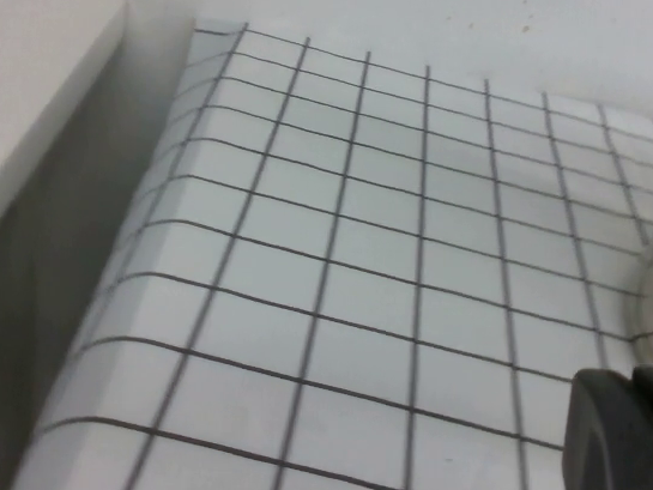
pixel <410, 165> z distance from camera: 462 millimetres
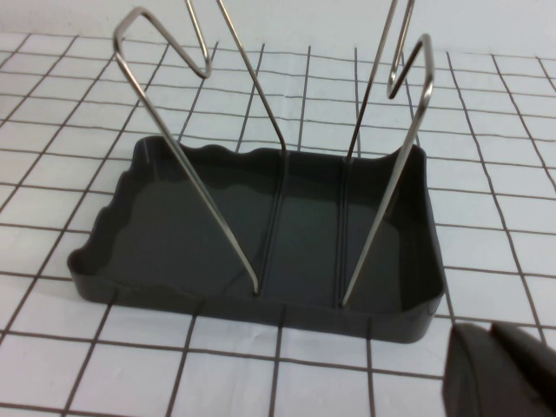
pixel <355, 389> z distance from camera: 278 millimetres
